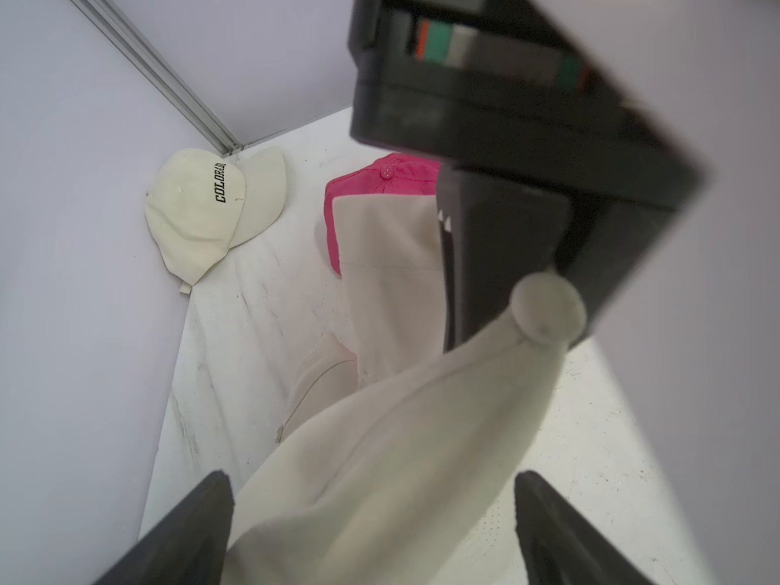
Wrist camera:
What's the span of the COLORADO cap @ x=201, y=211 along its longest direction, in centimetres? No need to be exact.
25 centimetres
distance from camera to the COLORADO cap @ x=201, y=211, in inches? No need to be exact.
21 inches
